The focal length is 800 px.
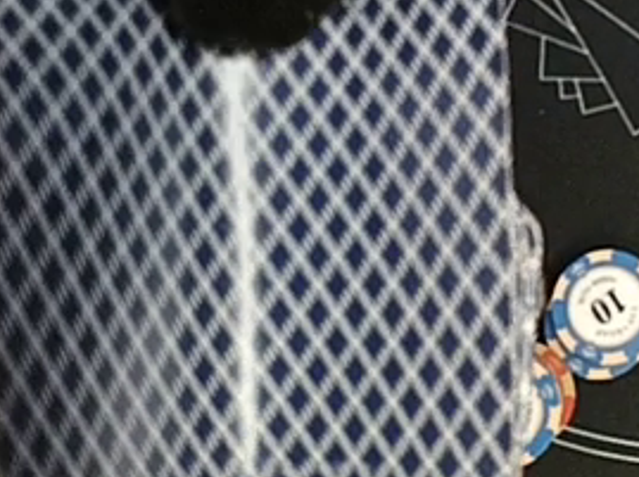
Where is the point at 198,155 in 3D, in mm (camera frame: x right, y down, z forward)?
(-11, -8, 72)

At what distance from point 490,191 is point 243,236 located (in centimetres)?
2.4

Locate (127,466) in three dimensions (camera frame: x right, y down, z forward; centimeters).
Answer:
(-1.7, 2.1, 7.0)

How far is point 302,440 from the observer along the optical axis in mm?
72

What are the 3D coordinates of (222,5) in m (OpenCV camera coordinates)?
(-0.009, -0.022, 0.073)

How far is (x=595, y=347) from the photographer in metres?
0.27

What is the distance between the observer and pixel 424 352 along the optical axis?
75 mm

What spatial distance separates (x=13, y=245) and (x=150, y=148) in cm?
1.5

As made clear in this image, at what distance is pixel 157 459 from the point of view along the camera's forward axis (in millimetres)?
70

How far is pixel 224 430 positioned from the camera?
0.07 metres

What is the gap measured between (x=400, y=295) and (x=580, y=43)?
25.0 centimetres

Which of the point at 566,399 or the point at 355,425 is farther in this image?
the point at 566,399

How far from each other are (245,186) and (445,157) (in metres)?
0.02

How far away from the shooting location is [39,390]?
0.07 metres

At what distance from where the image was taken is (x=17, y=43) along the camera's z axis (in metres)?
0.07

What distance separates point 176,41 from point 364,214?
2.4 centimetres

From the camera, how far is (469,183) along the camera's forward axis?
76 millimetres

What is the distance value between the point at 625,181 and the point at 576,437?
0.314 feet

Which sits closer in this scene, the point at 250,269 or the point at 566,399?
the point at 250,269

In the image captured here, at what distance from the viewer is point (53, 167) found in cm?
6.8
